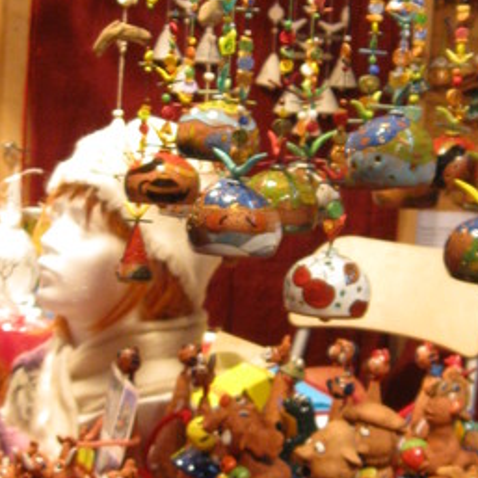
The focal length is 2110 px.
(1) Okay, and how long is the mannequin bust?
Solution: 0.4 m
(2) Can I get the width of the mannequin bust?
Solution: 0.2 m
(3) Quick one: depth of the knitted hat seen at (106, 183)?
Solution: 2.5 m
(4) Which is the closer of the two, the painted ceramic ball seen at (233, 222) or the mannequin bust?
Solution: the painted ceramic ball
